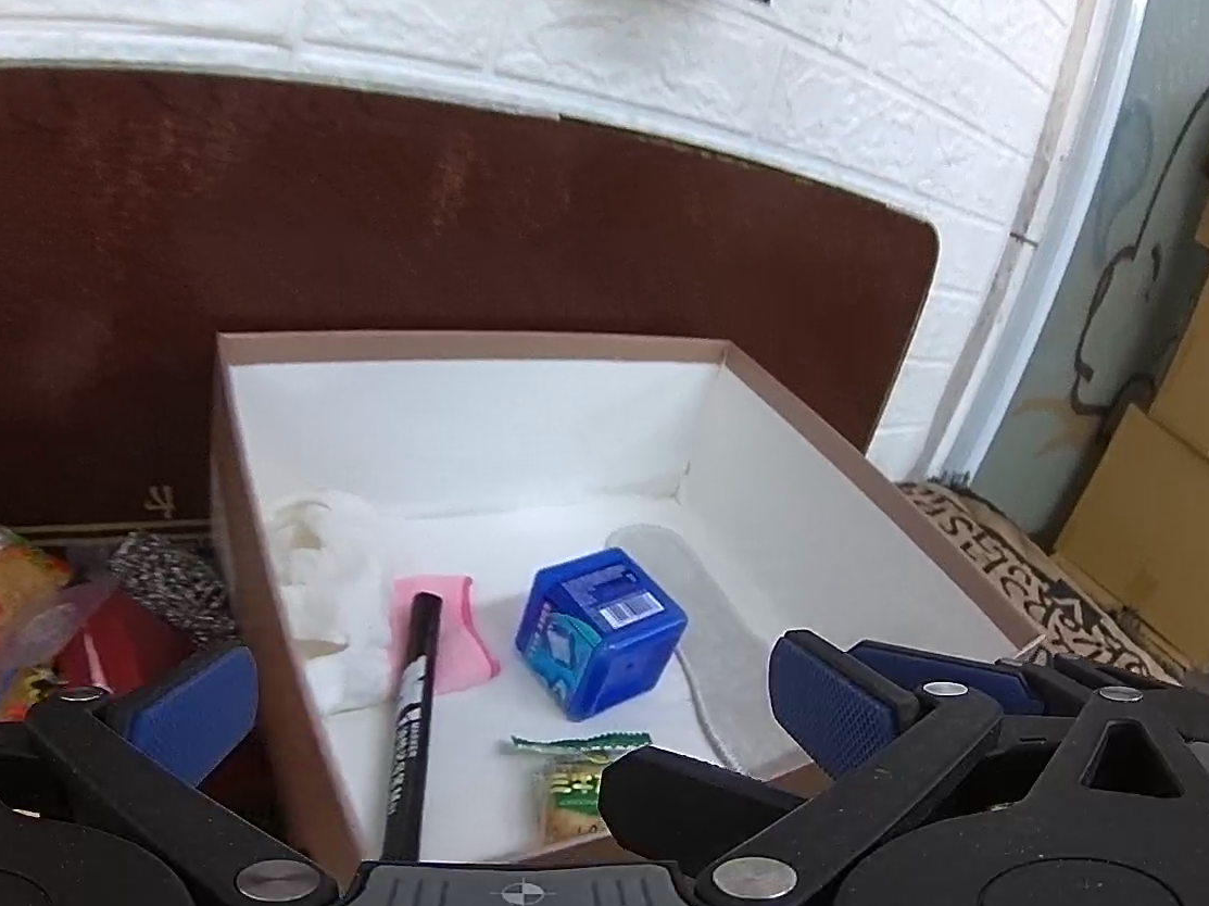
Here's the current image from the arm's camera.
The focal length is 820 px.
Operator: Is the blue cube box seen at (599,620) slimmer than 6 centimetres? True or false?
Robot: False.
Operator: in the frame, does the green snack packet sit left or right of the white cloth seen at (322,582)?
Robot: right
Operator: Where is the blue cube box seen at (599,620) relative to the open cardboard box seen at (865,474) in the image, left or right?
Robot: left
